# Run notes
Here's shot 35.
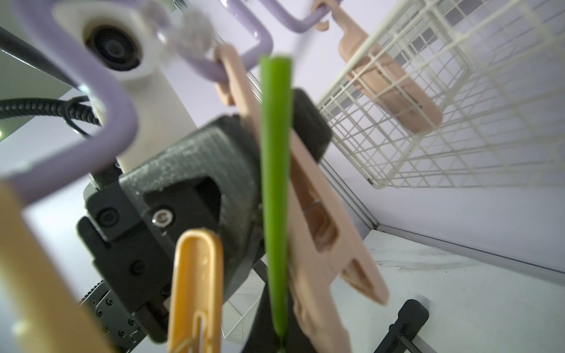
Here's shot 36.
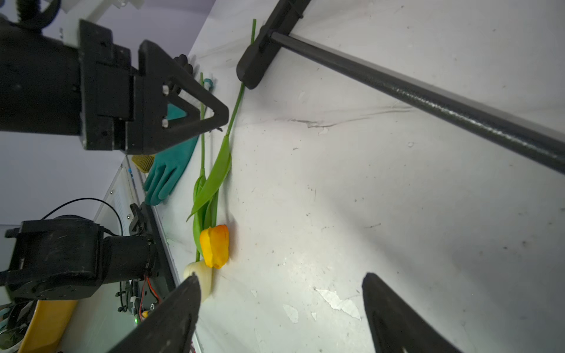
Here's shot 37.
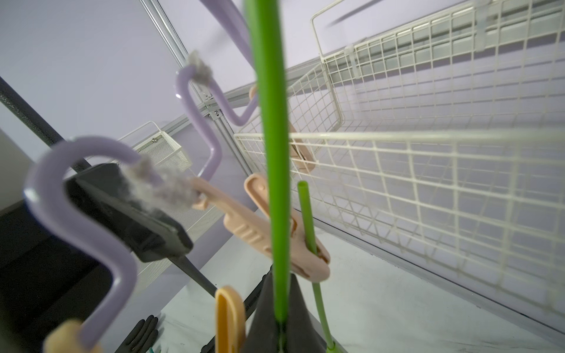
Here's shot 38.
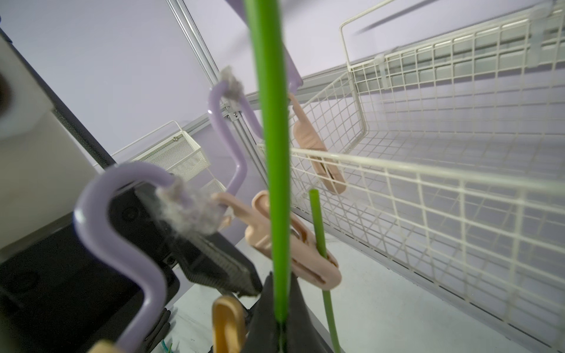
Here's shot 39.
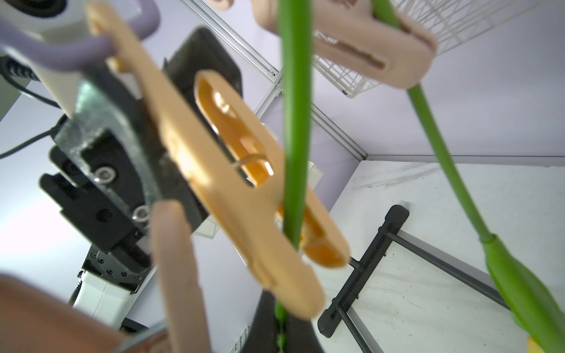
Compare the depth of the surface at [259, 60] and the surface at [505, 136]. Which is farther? surface at [259, 60]
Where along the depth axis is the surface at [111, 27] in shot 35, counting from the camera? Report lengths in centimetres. 9.3
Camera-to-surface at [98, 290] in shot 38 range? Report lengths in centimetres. 9.6
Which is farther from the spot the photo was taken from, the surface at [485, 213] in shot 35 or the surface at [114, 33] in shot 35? surface at [485, 213] in shot 35
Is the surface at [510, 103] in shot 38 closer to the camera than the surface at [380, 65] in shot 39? No.
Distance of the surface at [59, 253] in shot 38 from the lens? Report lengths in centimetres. 8.3
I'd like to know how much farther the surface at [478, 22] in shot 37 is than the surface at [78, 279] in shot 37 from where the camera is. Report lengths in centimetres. 2.4
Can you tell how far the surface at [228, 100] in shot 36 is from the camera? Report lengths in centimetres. 30.9
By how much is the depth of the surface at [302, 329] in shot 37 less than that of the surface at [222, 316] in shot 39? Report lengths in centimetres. 64.2
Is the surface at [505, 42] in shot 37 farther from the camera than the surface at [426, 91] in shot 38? No.
